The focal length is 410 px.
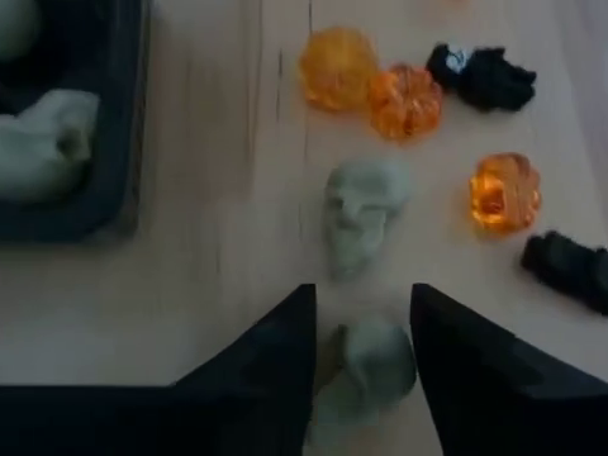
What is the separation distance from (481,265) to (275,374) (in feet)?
0.26

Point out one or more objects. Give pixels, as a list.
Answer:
- black mesh bin [28, 214]

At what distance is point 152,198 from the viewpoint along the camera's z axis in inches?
4.51

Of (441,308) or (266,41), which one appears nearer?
(441,308)

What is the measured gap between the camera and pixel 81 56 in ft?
0.41

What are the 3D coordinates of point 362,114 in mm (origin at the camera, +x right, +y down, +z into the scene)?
(18, -35, 128)

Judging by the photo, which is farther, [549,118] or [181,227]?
[549,118]

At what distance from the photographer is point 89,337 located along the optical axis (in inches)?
4.06

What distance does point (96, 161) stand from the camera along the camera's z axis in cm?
6.2

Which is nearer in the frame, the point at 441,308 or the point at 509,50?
the point at 441,308

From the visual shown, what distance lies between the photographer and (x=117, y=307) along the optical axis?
10.6 centimetres

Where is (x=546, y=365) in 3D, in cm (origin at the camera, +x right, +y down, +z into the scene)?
(3.8, 2.1, 6.2)

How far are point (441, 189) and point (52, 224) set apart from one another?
3.94 inches

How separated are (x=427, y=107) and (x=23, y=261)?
118mm

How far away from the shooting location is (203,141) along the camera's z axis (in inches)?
4.76

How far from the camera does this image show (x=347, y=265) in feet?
0.35

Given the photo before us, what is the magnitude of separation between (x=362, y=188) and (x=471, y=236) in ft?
0.13

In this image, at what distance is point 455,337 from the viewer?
0.247 ft
